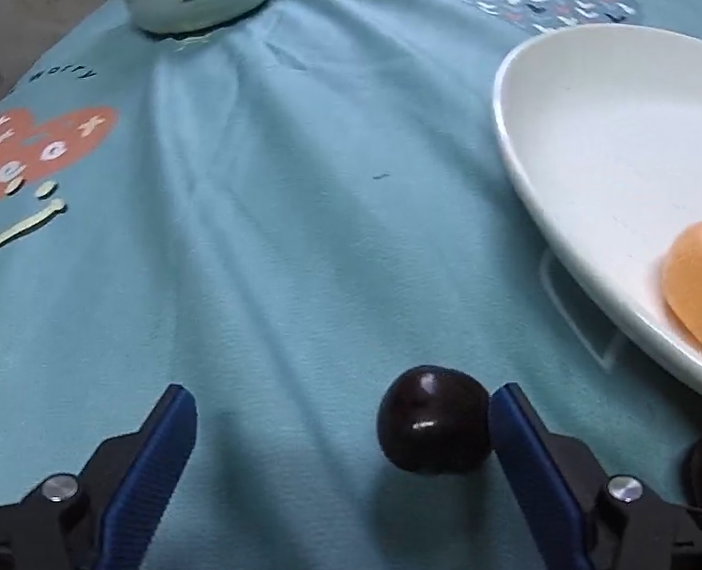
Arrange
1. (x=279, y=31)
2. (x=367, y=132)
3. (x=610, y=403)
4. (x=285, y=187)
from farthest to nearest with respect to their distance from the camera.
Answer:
1. (x=279, y=31)
2. (x=367, y=132)
3. (x=285, y=187)
4. (x=610, y=403)

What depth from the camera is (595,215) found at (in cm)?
17.1

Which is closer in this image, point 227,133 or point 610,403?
point 610,403

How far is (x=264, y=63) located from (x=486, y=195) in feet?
0.57

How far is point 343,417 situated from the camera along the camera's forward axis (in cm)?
14.2

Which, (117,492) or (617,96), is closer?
(117,492)

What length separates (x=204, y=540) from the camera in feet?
0.40

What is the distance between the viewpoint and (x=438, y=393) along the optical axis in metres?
0.12

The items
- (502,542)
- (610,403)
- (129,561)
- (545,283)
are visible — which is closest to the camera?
(129,561)

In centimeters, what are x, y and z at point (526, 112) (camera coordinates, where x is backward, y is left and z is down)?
(-19.1, -7.5, -7.3)

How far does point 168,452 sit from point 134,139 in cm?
20.5

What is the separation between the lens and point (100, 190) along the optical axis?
221mm

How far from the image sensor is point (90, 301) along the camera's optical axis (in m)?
0.18

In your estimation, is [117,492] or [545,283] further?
[545,283]

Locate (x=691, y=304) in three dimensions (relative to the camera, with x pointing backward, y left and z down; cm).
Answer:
(-12.5, -10.4, 0.7)

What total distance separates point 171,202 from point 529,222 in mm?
150

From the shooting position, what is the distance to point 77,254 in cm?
19.3

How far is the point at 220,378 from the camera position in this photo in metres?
0.15

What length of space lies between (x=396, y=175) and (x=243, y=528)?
149 mm

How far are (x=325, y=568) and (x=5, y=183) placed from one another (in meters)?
0.27

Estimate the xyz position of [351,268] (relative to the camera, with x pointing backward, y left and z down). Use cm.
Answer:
(-17.6, 0.0, -0.6)

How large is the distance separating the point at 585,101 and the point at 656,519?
210mm

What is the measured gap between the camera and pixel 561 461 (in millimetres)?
84
